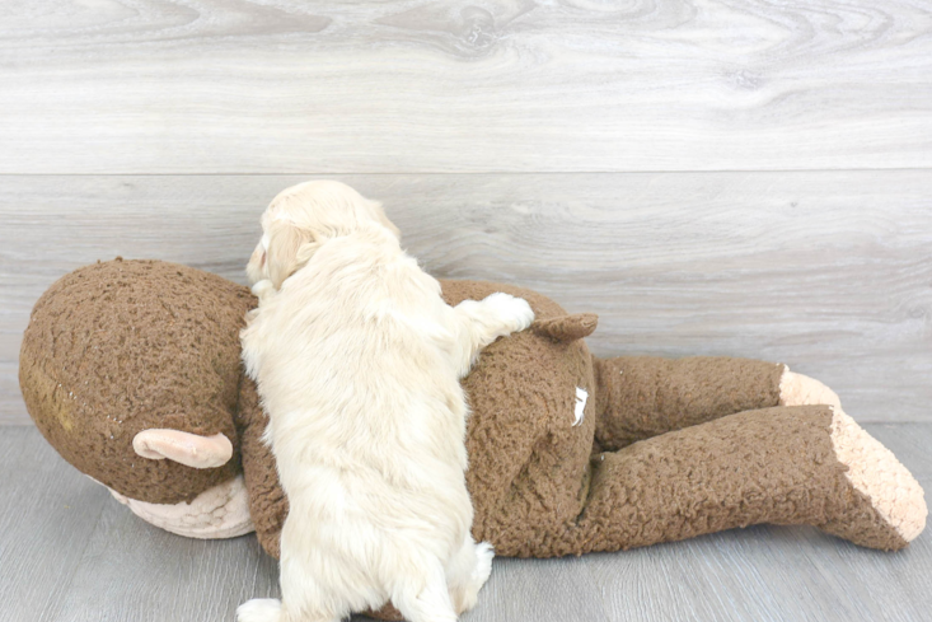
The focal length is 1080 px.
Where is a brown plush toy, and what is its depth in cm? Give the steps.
Pixel: (528, 425)
Edges: (19, 374), (916, 482)
Size in pixels = sqrt((916 - 19)^2 + (482 - 374)^2) = 903 px
Actual size: about 58.0 cm
Distance = focal length * actual size / size in pixels = 1080 * 58.0 / 903 = 69.4 cm
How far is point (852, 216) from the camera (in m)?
0.806
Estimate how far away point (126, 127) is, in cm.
77.8
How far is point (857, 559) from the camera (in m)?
0.700
